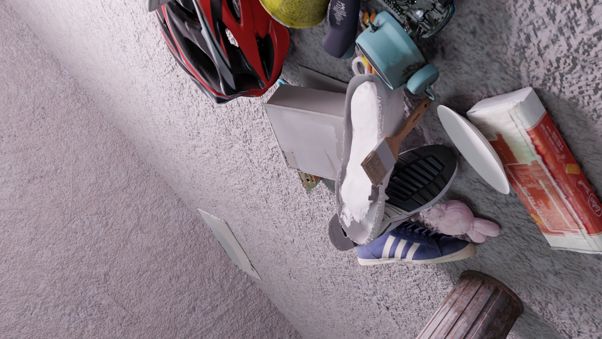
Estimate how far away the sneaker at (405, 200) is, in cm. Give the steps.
Edge pixels: (341, 251), (450, 148)
Actual span across the view ≈ 24.2 cm
Span in the image = √((450 − 341)² + (251 − 148)²) = 150 px
Focal length ≈ 430 px
Depth = focal length × actual span / span in the image = 430 × 24.2 / 150 = 69.4 cm
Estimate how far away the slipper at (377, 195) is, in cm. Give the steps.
Edge pixels: (379, 77), (356, 242)
Actual span across the view ≈ 23.4 cm
Span in the image = √((379 − 356)² + (242 − 77)²) = 167 px
Depth = focal length × actual span / span in the image = 430 × 23.4 / 167 = 60.3 cm
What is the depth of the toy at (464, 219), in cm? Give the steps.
Edge pixels: (426, 211), (500, 231)
Actual span across the view ≈ 12.0 cm
Span in the image = √((500 − 426)² + (231 − 211)²) = 77 px
Depth = focal length × actual span / span in the image = 430 × 12.0 / 77 = 67.0 cm
